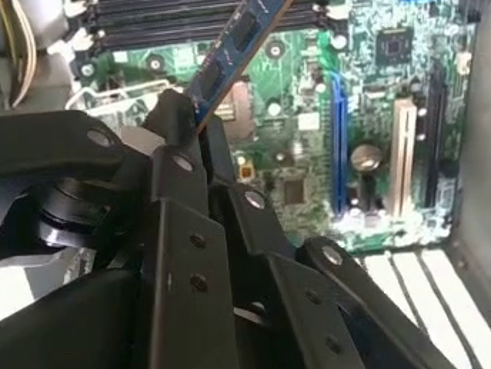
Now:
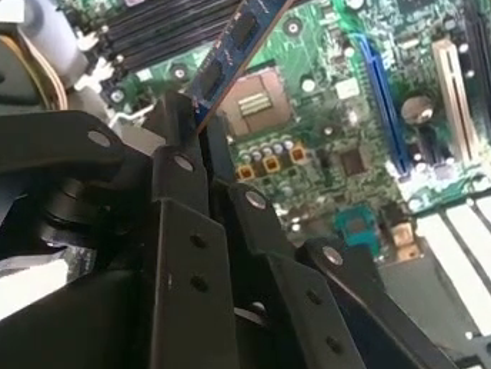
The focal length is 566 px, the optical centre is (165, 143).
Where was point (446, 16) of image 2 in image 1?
[414, 78]
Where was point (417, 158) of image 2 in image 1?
[354, 202]
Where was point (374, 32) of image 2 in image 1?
[347, 75]
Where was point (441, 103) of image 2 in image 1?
[388, 157]
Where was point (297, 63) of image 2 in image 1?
[269, 85]
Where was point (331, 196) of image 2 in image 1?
hidden
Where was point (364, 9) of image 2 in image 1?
[345, 51]
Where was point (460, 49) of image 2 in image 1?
[419, 112]
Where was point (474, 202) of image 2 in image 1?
[391, 255]
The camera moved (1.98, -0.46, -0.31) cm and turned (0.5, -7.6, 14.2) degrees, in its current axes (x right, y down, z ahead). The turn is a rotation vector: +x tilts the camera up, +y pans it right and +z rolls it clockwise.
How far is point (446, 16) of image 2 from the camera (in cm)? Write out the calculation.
Match in image 1: (414, 78)
Lens distortion: small
With the camera's turn undone = (414, 78) rotated by (-0.5, 7.6, -14.2) degrees = (483, 6)
Parallax in x = 483 − 446 = 37 px
Pixels from centre = 483 − 165 = 318 px
Depth = (focal length × move right − pixels from centre × move ahead) ÷ parallax = (566 × 1.98 − 318 × (-0.31)) ÷ 37 = (1120.68 − (-98.58)) ÷ 37 = 1219.26 ÷ 37 = 33.0 cm
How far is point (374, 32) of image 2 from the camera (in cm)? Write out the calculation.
Match in image 1: (347, 75)
Lens distortion: small
With the camera's turn undone = (347, 75) rotated by (-0.5, 7.6, -14.2) degrees = (410, 22)
Parallax in x = 410 − 374 = 36 px
Pixels from centre = 410 − 165 = 245 px
Depth = (focal length × move right − pixels from centre × move ahead) ÷ parallax = (566 × 1.98 − 245 × (-0.31)) ÷ 36 = (1120.68 − (-75.95)) ÷ 36 = 1196.63 ÷ 36 = 33.2 cm
